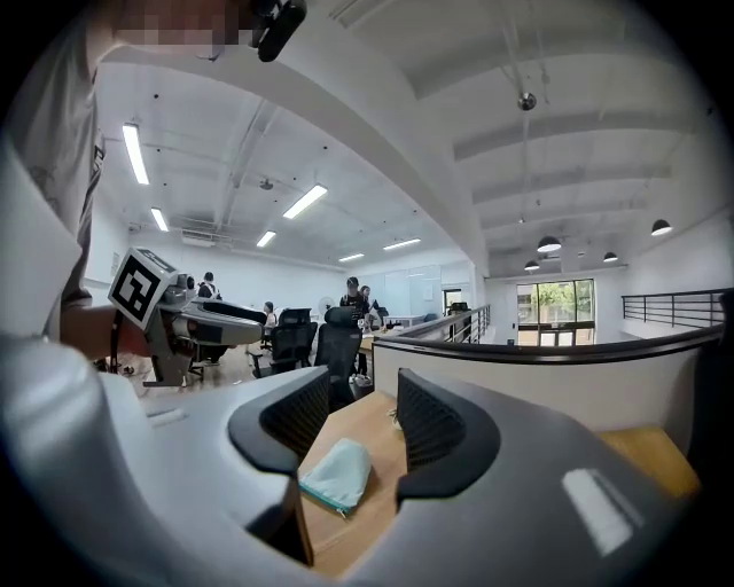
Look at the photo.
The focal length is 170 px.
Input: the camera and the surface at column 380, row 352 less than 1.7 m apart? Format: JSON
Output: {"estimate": true}
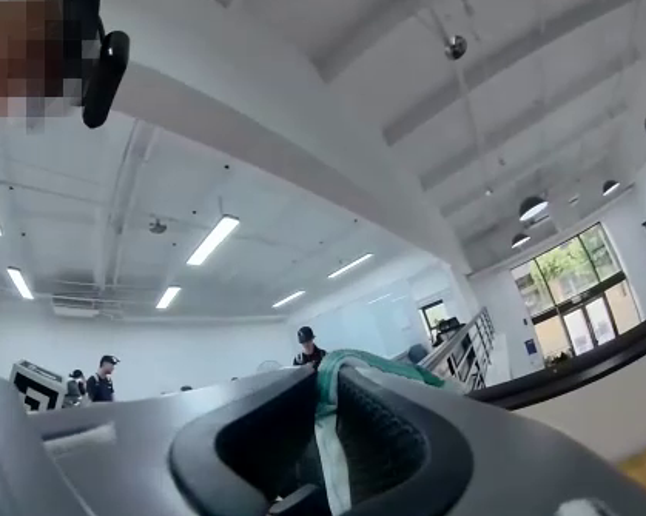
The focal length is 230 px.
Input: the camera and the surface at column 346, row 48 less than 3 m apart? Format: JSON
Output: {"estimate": true}
